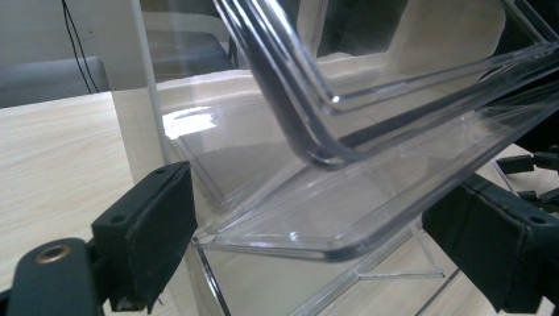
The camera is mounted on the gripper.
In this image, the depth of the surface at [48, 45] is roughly 119.6 centimetres.
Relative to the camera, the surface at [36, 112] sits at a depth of 34.4 centimetres.
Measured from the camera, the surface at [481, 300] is 25.0 centimetres away.
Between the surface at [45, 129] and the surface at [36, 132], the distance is 0.9 centimetres.
